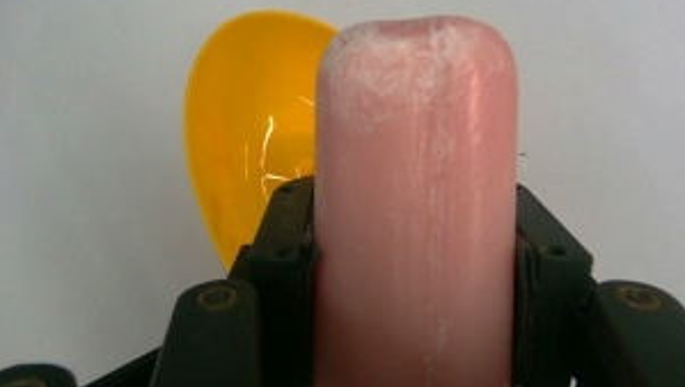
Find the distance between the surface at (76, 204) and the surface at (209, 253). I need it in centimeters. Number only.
5.7
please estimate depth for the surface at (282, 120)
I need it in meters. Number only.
0.172
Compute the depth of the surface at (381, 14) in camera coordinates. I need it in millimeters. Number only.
215
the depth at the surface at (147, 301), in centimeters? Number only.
19.5
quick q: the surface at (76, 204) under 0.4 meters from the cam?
Yep.
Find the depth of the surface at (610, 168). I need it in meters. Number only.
0.204
